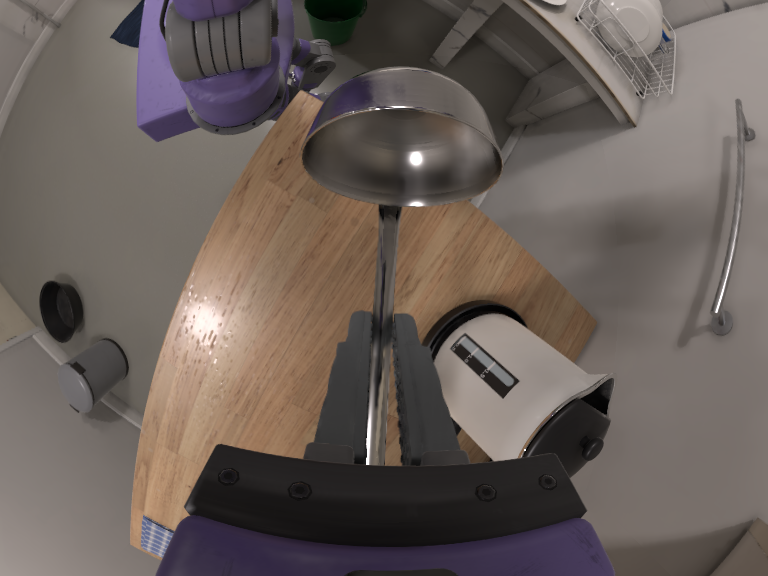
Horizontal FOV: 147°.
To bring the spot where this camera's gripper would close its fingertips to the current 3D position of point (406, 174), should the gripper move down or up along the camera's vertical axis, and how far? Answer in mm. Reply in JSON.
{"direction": "up", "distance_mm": 84}

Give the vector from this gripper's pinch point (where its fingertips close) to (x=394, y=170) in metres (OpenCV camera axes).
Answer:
(0.007, -0.087, -0.009)

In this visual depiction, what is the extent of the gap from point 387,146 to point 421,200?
0.116 feet

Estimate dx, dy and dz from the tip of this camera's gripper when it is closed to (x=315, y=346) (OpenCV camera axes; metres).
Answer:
(-0.087, 0.054, 0.204)

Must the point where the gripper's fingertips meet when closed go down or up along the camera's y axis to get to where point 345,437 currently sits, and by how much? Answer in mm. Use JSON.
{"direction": "down", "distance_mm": 20}

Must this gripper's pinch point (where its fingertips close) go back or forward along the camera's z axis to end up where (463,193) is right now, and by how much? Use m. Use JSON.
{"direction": "back", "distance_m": 0.024}

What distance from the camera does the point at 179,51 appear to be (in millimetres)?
182

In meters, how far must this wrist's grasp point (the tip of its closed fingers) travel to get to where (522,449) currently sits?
0.167

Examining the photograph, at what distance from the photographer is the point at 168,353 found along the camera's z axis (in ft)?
1.093

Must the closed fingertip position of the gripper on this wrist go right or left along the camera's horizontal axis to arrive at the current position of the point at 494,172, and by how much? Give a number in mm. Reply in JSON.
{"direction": "right", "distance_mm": 49}

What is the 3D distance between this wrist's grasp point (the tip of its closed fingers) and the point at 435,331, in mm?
225

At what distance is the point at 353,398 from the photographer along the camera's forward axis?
9.1 centimetres

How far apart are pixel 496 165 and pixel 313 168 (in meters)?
0.081

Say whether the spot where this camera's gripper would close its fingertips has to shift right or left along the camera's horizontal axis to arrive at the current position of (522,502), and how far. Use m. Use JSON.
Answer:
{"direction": "right", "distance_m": 0.029}

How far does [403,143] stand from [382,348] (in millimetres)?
113

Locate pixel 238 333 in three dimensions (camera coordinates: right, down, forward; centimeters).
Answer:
(-18.6, 5.8, 34.8)

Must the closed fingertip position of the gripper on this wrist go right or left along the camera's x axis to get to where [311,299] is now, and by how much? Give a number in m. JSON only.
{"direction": "left", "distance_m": 0.087}

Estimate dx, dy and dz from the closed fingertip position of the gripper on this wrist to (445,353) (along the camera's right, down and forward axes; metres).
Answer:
(0.076, 0.059, 0.187)

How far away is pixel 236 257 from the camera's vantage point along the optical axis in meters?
0.329

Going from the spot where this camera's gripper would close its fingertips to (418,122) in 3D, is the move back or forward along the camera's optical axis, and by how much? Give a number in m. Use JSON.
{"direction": "back", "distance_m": 0.032}
